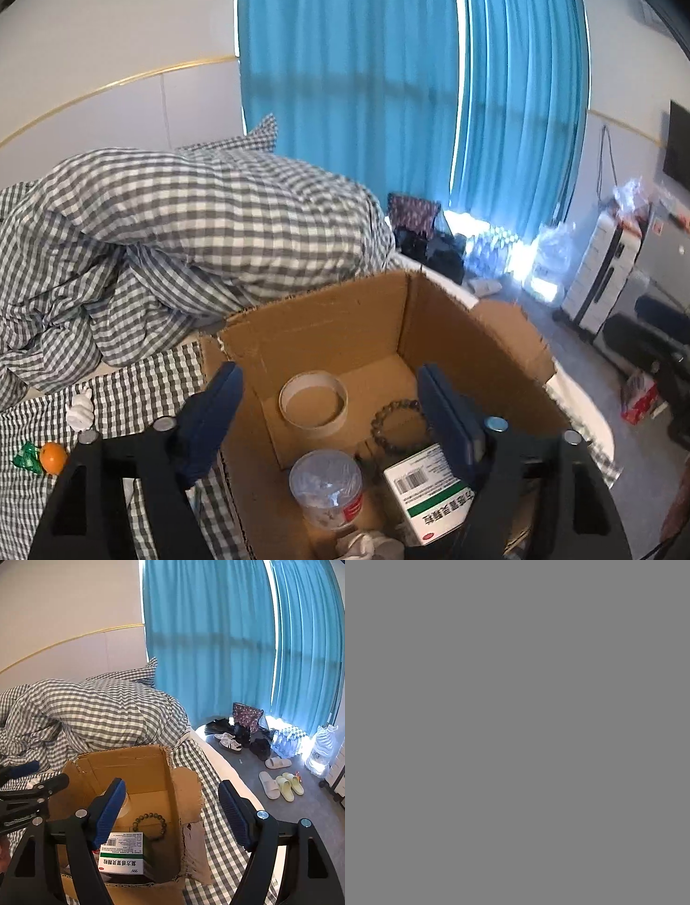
Tell me the distance from the viewpoint to the tape roll at (x=314, y=405). Roughly is fine. Tell me briefly.
Answer:
Roughly 341 millimetres from the viewpoint.
Tell me the distance from the viewpoint to the white-and-green medicine box at (x=427, y=494). Roughly is fine. Tell me briefly.
Answer:
Roughly 175 millimetres from the viewpoint.
Tell me the distance from the viewpoint to the rumpled checked duvet at (x=162, y=242). Roughly is fine. Tell me briefly.
Answer:
Roughly 262 millimetres from the viewpoint.
Tell me the distance from the viewpoint to the spot at (x=283, y=87). Roughly is fine. Tell me briefly.
Answer:
Roughly 1133 millimetres from the viewpoint.
Tell me the distance from the viewpoint to the open cardboard box at (x=340, y=317). Roughly is fine. Tell me briefly.
Answer:
Roughly 328 millimetres from the viewpoint.
